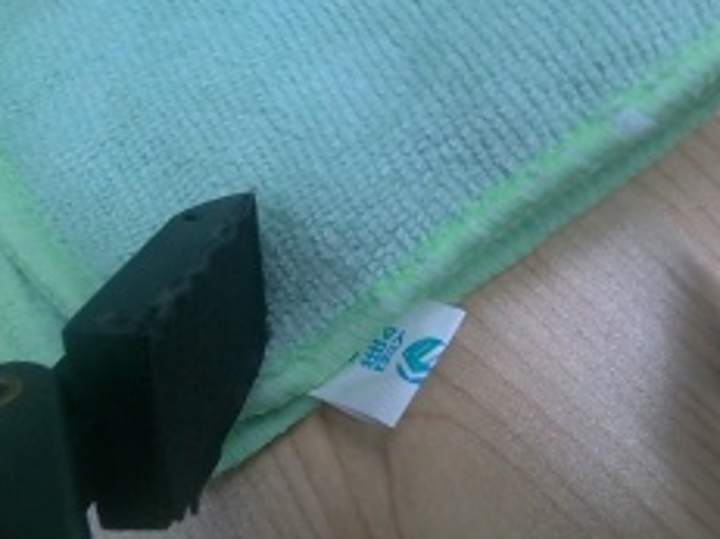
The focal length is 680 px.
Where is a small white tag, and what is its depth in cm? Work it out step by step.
Location: (372, 391)
Edges: (348, 414), (461, 311)
Apparent size = sqrt((461 - 348)**2 + (414 - 311)**2) = 153 px
Actual size ~ 2.3 cm
Depth = focal length * actual size / apparent size = 680 * 2.3 / 153 = 10.2 cm
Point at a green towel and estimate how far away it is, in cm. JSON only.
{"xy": [400, 26], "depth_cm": 9.7}
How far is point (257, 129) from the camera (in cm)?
9.6
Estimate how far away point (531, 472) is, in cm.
10.1
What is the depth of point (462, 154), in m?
0.090
